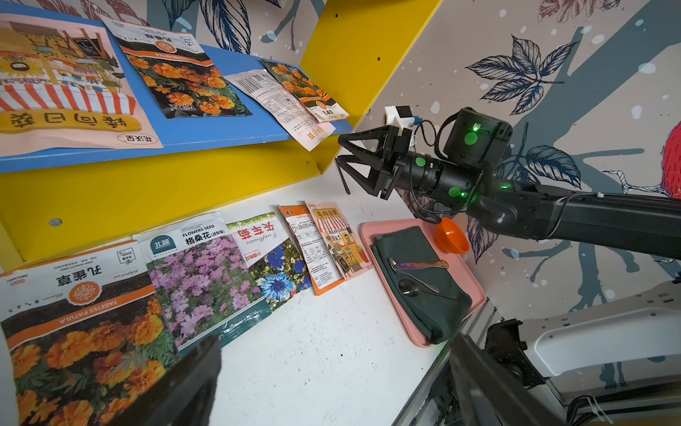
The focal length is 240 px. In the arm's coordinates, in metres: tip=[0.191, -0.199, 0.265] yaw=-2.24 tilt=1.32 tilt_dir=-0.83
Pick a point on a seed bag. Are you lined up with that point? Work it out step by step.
Seed bag: at (283, 106)
Going straight down, the gripper lands at: (205, 423)
Offset right in the image: about -0.043 m, after correcting for the viewing angle (in raw pixels, the point is right of the landing spot)
Offset up in the image: about 0.364 m
Image right, in the arm's axes = (cos(yaw), sin(yaw)) = (cos(-2.24), sin(-2.24)) = (-0.620, -0.784)
Image up, in the arm's axes = (-sin(yaw), cos(yaw)) = (0.784, -0.620)
Move = offset right * image right + offset up * image up = -0.043 * (-0.620, -0.784) + 0.364 * (0.784, -0.620) = (0.312, -0.192) m
Target = tip + move = (0.191, -0.199) + (0.312, -0.192) = (0.503, -0.391) m
Distance to move = sqrt(0.312^2 + (-0.192)^2) = 0.366 m
Lined up (within 0.02 m)? 0.366 >= 0.02, so no
